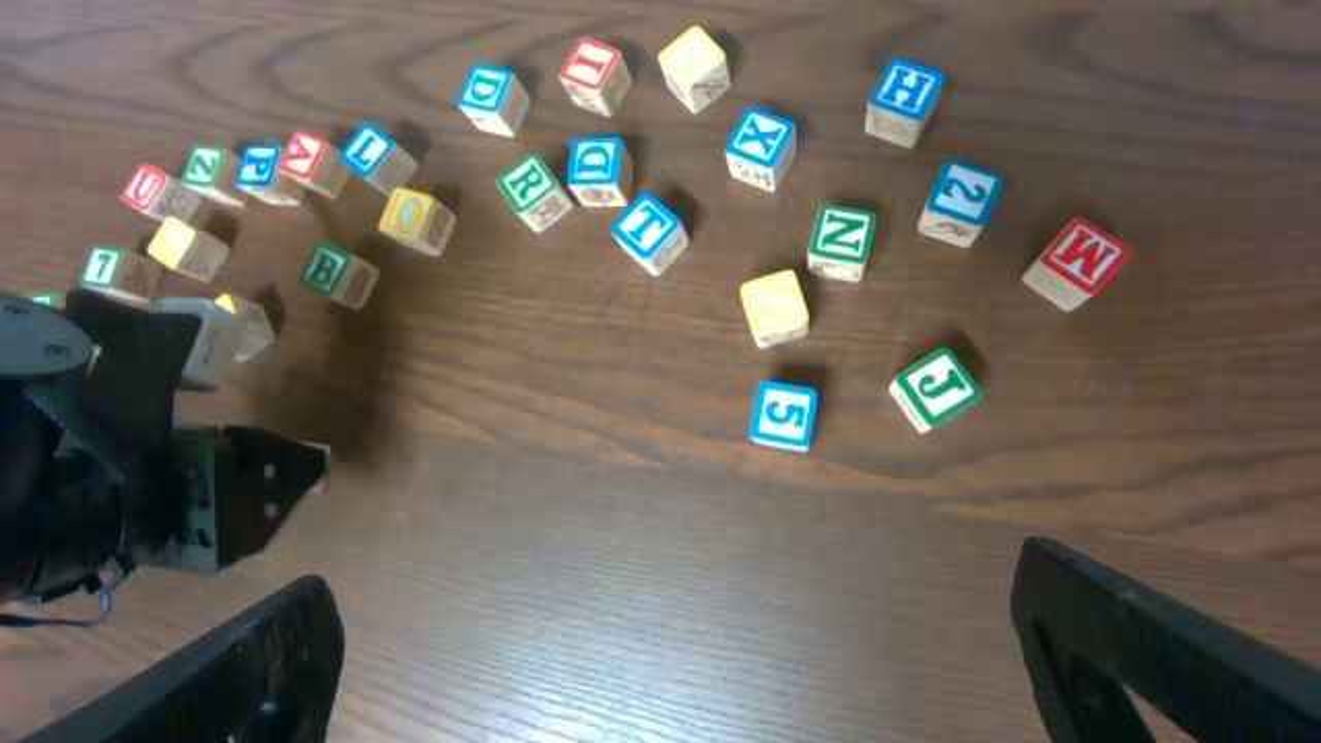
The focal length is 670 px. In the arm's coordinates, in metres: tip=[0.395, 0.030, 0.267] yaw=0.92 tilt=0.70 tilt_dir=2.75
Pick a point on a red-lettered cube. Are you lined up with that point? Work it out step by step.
Red-lettered cube: pixel (1084, 256)
Going straight down, the gripper lands at: (764, 558)
Error right in the picture ≈ 0.162 m
Error up in the picture ≈ 0.144 m
Picture right, in the arm's axes = (cos(yaw), sin(yaw)) = (cos(0.92), sin(0.92)) = (0.606, 0.796)
Picture up, in the arm's axes = (-sin(yaw), cos(yaw)) = (-0.796, 0.606)
Move = error right * picture right + error up * picture up = 0.162 * (0.606, 0.796) + 0.144 * (-0.796, 0.606) = (-0.016, 0.216) m
Target = tip + move = (0.395, 0.030) + (-0.016, 0.216) = (0.379, 0.246) m
Distance to move = sqrt((-0.016)^2 + 0.216^2) = 0.217 m
Lined up (within 0.02 m)? 0.217 >= 0.02, so no
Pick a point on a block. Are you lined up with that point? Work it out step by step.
Block: pixel (649, 230)
Going straight down, the gripper lands at: (764, 558)
Error right in the picture ≈ -0.055 m
Error up in the picture ≈ 0.177 m
Picture right, in the arm's axes = (cos(yaw), sin(yaw)) = (cos(0.92), sin(0.92)) = (0.606, 0.796)
Picture up, in the arm's axes = (-sin(yaw), cos(yaw)) = (-0.796, 0.606)
Move = error right * picture right + error up * picture up = -0.055 * (0.606, 0.796) + 0.177 * (-0.796, 0.606) = (-0.174, 0.063) m
Target = tip + move = (0.395, 0.030) + (-0.174, 0.063) = (0.221, 0.093) m
Distance to move = sqrt((-0.174)^2 + 0.063^2) = 0.185 m
Lined up (within 0.02 m)? 0.185 >= 0.02, so no
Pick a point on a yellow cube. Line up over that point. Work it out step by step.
Yellow cube: pixel (772, 292)
Going straight down, the gripper lands at: (764, 558)
Error right in the picture ≈ 0.011 m
Error up in the picture ≈ 0.136 m
Picture right, in the arm's axes = (cos(yaw), sin(yaw)) = (cos(0.92), sin(0.92)) = (0.606, 0.796)
Picture up, in the arm's axes = (-sin(yaw), cos(yaw)) = (-0.796, 0.606)
Move = error right * picture right + error up * picture up = 0.011 * (0.606, 0.796) + 0.136 * (-0.796, 0.606) = (-0.102, 0.091) m
Target = tip + move = (0.395, 0.030) + (-0.102, 0.091) = (0.293, 0.121) m
Distance to move = sqrt((-0.102)^2 + 0.091^2) = 0.137 m
Lined up already (within 0.02 m)? 0.137 >= 0.02, so no
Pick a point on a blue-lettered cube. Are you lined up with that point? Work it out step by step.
Blue-lettered cube: pixel (758, 147)
Going straight down, the gripper lands at: (764, 558)
Error right in the picture ≈ 0.006 m
Error up in the picture ≈ 0.220 m
Picture right, in the arm's axes = (cos(yaw), sin(yaw)) = (cos(0.92), sin(0.92)) = (0.606, 0.796)
Picture up, in the arm's axes = (-sin(yaw), cos(yaw)) = (-0.796, 0.606)
Move = error right * picture right + error up * picture up = 0.006 * (0.606, 0.796) + 0.220 * (-0.796, 0.606) = (-0.171, 0.138) m
Target = tip + move = (0.395, 0.030) + (-0.171, 0.138) = (0.224, 0.168) m
Distance to move = sqrt((-0.171)^2 + 0.138^2) = 0.220 m
Lined up (within 0.02 m)? 0.220 >= 0.02, so no
